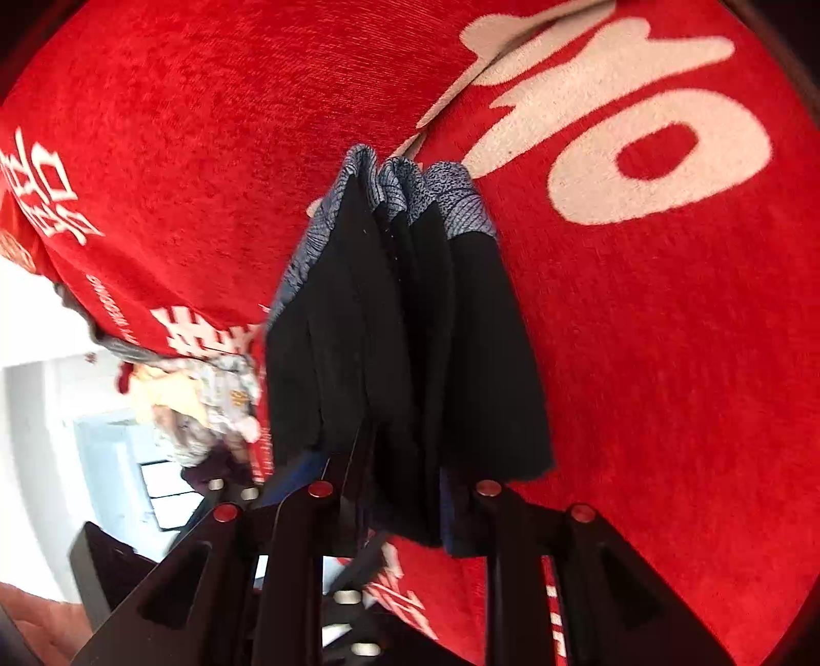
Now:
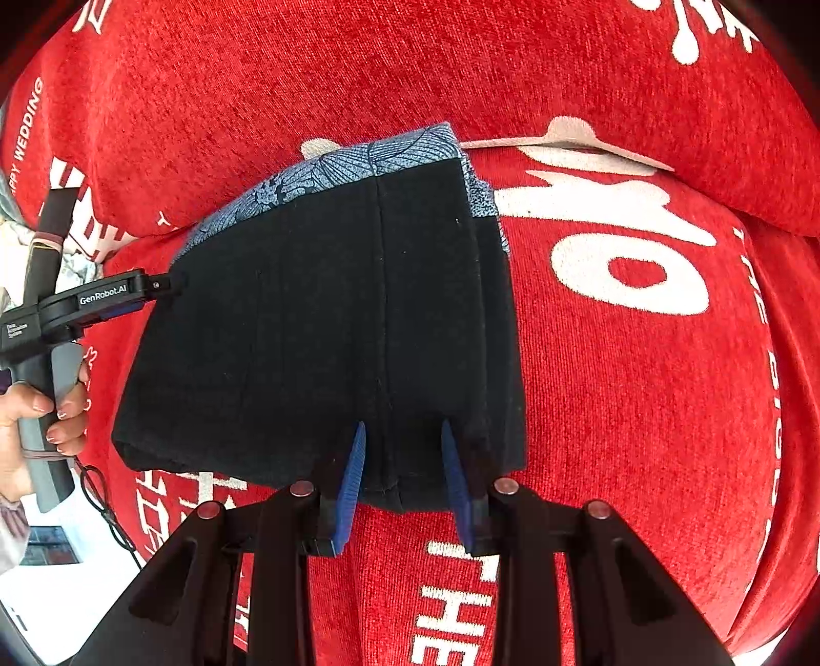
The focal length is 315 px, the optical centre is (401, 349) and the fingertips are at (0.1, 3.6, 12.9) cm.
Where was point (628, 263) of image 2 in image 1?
[640, 146]
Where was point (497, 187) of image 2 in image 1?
[469, 146]
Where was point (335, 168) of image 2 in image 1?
[314, 238]
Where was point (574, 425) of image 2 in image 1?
[629, 407]
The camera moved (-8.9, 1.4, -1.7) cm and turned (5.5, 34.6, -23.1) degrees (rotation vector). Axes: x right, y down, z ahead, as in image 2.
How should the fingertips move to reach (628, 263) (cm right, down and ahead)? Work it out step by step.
Same point in image 1: (640, 146)
Lens distortion: noticeable, but triangulation still works here
Corrected for the turn = (640, 146) rotated by (-5.5, -34.6, 23.1) degrees = (451, 275)
Shift in x = 451 - 628 = -177 px
Pixels from centre = 451 - 401 = 50 px
Depth = (focal length × move right - pixels from centre × move ahead) / shift = (315 × (-8.9) - 50 × (-1.7)) / (-177) = (-2803.5 - (-85)) / (-177) = -2718.5 / (-177) = 15.4 cm
Right of the camera ≈ 14.3 cm
Down from the camera ≈ -5.4 cm
From the fingertips = (right, down, depth) - fingertips = (14.3, -5.4, 15.4) - (0.1, 3.6, 12.9) = (14.2, -9.0, 2.5) cm
Is that point where the fingertips would close? no
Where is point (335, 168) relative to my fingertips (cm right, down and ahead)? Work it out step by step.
Same point in image 1: (314, 238)
Lens distortion: noticeable, but triangulation still works here
Corrected for the turn = (314, 238) rotated by (-5.5, -34.6, 23.1) degrees = (124, 154)
Shift in x = 124 - 335 = -211 px
Pixels from centre = 124 - 401 = -277 px
Depth = (focal length × move right - pixels from centre × move ahead) / shift = (315 × (-8.9) - (-277) × (-1.7)) / (-211) = (-2803.5 - 470.9) / (-211) = -3274.4 / (-211) = 15.5 cm
Right of the camera ≈ -3.7 cm
Down from the camera ≈ -10.3 cm
From the fingertips = (right, down, depth) - fingertips = (-3.7, -10.3, 15.5) - (0.1, 3.6, 12.9) = (-3.8, -13.9, 2.6) cm
Is that point where the fingertips would close? no
